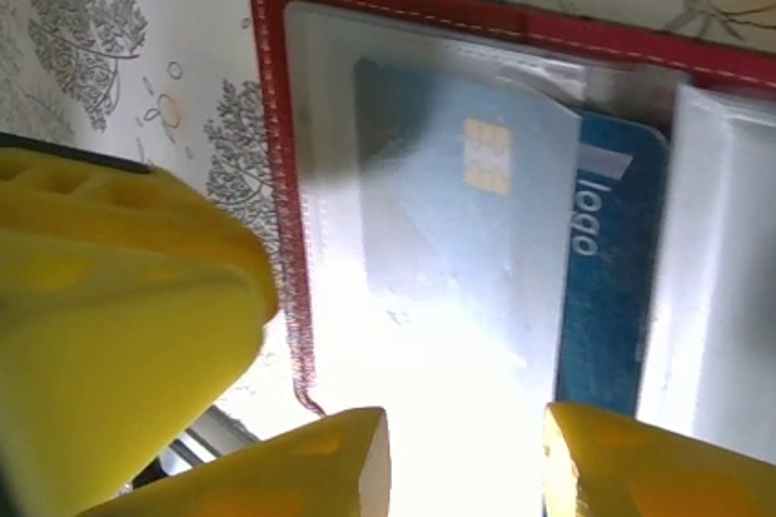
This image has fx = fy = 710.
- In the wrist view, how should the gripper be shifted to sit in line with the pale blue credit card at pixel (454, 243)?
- Left 0.2 centimeters, up 0.8 centimeters
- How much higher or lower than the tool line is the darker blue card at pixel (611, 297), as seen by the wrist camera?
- Up 1.0 centimeters
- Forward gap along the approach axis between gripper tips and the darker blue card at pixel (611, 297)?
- 1.8 centimeters
